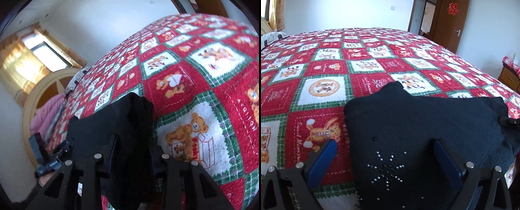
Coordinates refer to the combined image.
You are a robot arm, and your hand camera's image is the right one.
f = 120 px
Operator: Please determine how far apart the surface at column 348, row 173 and the black rhinestone-studded fabric pants at column 417, row 129 are.
Robot: Approx. 77 mm
Operator: Need depth of the black rhinestone-studded fabric pants at column 417, row 129 from the camera.
Robot: Approx. 110 mm
Operator: For this image, determine the depth of the surface at column 454, row 16.
Robot: Approx. 1780 mm
Operator: whether the surface at column 421, row 31 is farther from the viewer than the surface at column 285, row 80
Robot: Yep
Operator: Estimate the distance between the camera and the surface at column 409, row 88.
Robot: Approx. 218 mm
Operator: farther from camera: the surface at column 348, row 173 or the surface at column 352, row 31?
Robot: The surface at column 352, row 31
Operator: Depth estimate for the surface at column 402, row 44, please.
Robot: Approx. 509 mm
